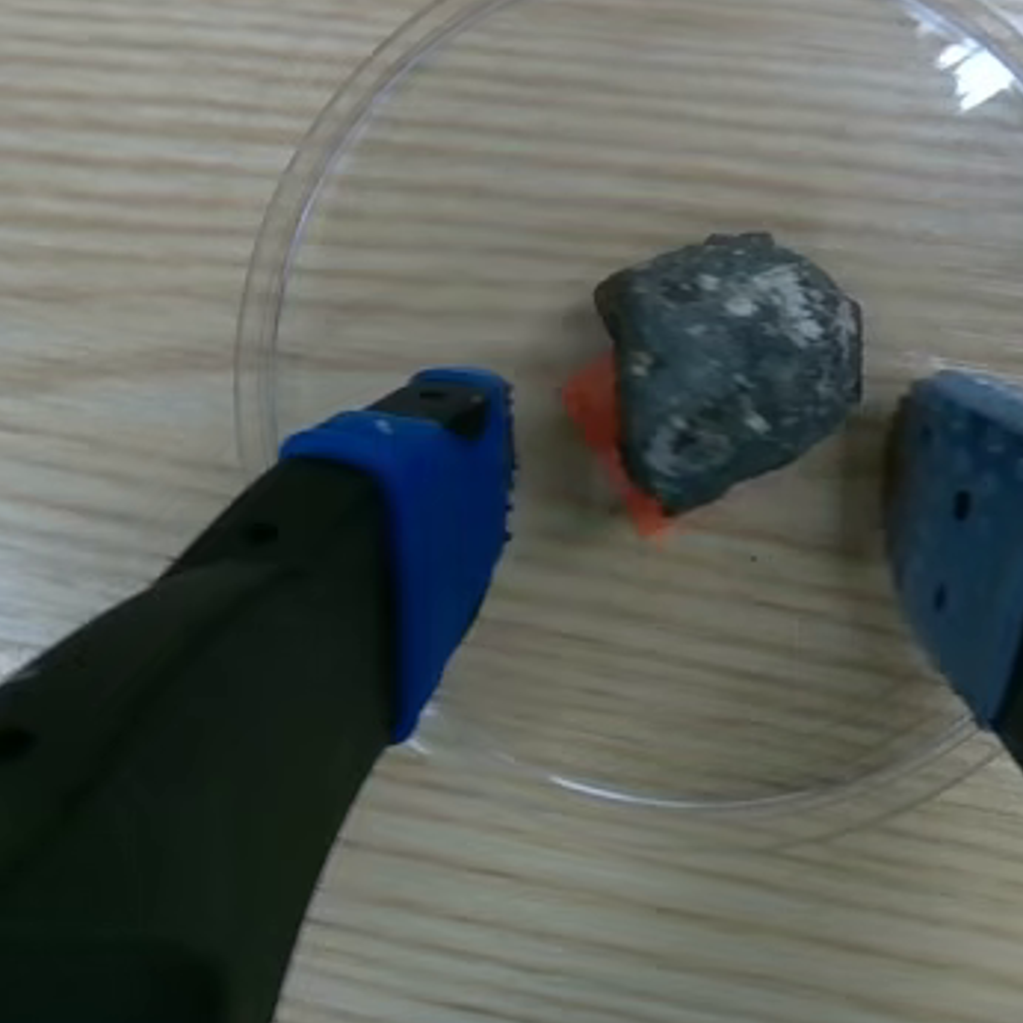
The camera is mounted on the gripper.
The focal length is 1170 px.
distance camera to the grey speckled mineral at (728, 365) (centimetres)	10.1
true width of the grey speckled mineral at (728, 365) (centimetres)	2.1
